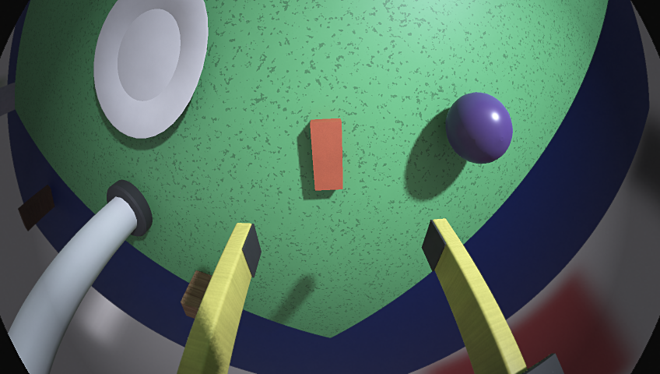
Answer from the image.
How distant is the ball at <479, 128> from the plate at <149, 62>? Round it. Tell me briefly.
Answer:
About 0.32 metres, straight-line.
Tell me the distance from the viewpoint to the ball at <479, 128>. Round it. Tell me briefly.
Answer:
I'd say 0.14 metres.
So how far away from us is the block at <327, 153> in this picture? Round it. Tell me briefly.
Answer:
0.20 metres from the camera.
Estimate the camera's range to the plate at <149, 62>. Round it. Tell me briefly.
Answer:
I'd estimate 0.15 metres.
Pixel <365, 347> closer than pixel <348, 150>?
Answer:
No.
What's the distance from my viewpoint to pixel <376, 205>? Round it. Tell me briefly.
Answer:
It's 0.24 metres away.
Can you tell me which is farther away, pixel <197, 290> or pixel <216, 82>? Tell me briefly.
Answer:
Pixel <197, 290> is more distant.
